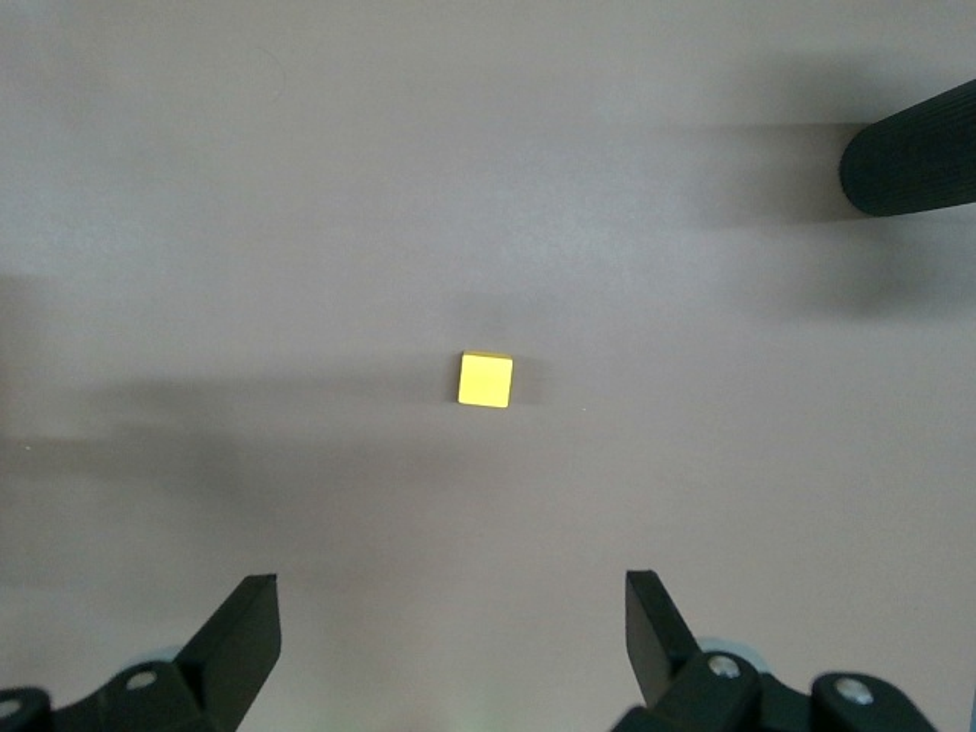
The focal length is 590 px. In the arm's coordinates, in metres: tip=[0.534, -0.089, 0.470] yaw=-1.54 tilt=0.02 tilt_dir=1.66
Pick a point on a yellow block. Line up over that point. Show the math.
Yellow block: at (485, 372)
Where the gripper would land: (486, 378)
Offset right in the picture ≈ -0.001 m
Offset up in the picture ≈ 0.005 m
Picture right, in the arm's axes = (cos(yaw), sin(yaw)) = (cos(-1.54), sin(-1.54)) = (0.031, -1.000)
Picture up, in the arm's axes = (-sin(yaw), cos(yaw)) = (1.000, 0.031)
Move = offset right * picture right + offset up * picture up = -0.001 * (0.031, -1.000) + 0.005 * (1.000, 0.031) = (0.005, 0.001) m
Goal = tip + move = (0.534, -0.089) + (0.005, 0.001) = (0.539, -0.088) m
Distance to move = sqrt(0.005^2 + 0.001^2) = 0.005 m
Lined up already (within 0.02 m)? 0.005 < 0.02, so yes
